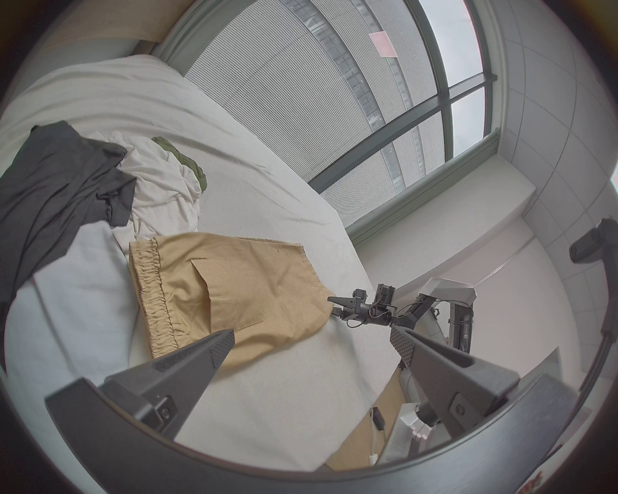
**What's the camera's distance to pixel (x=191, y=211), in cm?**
24.9 cm

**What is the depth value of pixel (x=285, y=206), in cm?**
67.0 cm

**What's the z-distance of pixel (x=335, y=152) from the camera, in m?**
1.333 m

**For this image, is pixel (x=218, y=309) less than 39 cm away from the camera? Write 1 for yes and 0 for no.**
1

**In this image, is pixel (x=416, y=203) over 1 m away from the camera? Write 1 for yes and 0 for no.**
1

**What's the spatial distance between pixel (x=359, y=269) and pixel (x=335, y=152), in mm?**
1014 mm

